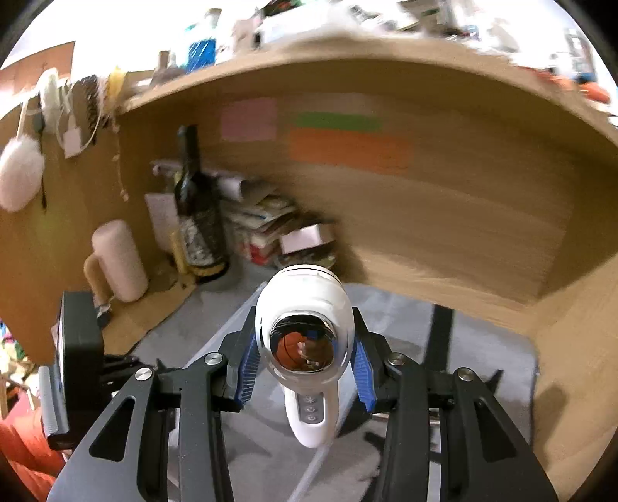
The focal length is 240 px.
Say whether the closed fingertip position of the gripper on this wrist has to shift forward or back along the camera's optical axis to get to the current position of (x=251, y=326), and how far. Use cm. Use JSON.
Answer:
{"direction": "back", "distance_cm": 3.0}

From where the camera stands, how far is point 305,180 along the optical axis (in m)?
0.425

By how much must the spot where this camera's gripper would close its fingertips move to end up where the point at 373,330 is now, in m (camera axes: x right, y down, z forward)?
(0.105, 0.077, 0.209)

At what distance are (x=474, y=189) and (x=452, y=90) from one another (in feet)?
0.612

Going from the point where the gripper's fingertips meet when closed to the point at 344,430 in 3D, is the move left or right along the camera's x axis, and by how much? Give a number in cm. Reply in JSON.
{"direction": "right", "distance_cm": 4.5}

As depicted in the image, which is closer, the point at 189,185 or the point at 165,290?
the point at 189,185

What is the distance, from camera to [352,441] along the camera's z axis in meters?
0.202

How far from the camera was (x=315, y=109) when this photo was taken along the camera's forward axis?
344mm

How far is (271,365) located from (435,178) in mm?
348

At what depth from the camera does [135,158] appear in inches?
14.00

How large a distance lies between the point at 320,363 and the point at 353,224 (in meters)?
0.358

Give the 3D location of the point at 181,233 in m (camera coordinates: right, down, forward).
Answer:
(-0.196, -0.036, 0.347)

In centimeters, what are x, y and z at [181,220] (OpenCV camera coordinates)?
(-18.9, -5.4, 33.0)

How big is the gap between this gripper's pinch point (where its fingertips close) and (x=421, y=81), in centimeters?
22.3

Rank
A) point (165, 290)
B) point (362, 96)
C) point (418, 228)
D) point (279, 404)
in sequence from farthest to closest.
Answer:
point (165, 290) > point (418, 228) > point (362, 96) > point (279, 404)

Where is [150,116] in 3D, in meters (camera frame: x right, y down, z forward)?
(-0.313, -0.284, 0.348)

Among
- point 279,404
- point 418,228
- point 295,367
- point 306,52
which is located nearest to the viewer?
point 295,367

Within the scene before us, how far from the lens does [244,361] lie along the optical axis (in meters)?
0.076

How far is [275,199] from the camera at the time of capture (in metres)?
0.448

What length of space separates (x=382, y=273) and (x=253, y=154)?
0.350 meters

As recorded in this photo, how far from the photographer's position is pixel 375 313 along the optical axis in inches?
14.34

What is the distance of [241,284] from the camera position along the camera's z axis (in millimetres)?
416

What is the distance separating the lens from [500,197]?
26.5 centimetres

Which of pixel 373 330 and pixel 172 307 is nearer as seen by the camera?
pixel 373 330

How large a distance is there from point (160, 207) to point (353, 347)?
46.9 centimetres

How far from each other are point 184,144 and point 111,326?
0.346 m

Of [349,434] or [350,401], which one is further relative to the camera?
[350,401]
